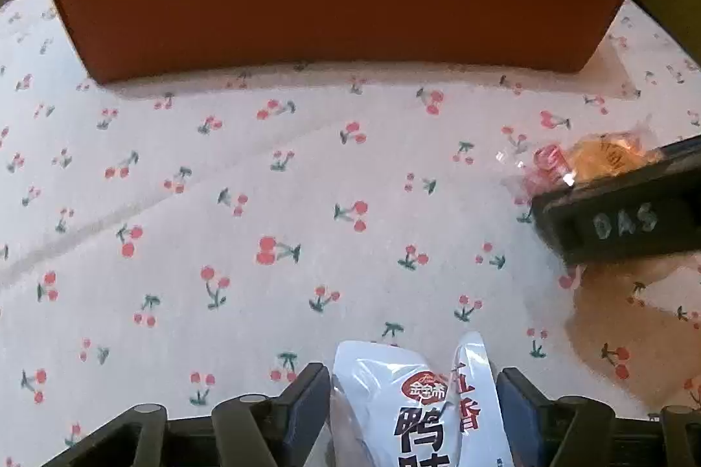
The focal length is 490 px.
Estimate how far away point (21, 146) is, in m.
0.190
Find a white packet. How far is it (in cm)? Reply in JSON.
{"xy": [405, 407], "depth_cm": 14.7}
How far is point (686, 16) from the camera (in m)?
0.304
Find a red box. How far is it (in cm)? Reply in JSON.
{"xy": [286, 3], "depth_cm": 19.5}
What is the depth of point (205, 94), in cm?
21.7
